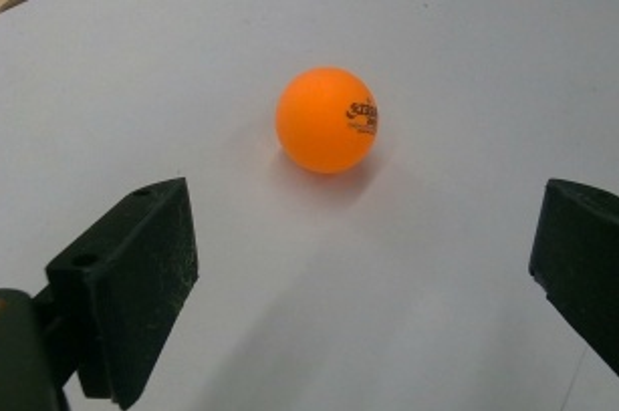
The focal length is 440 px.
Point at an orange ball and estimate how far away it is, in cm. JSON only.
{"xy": [325, 119], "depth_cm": 15.2}
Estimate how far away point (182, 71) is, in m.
0.204
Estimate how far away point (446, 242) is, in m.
0.173
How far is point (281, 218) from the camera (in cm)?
17.0
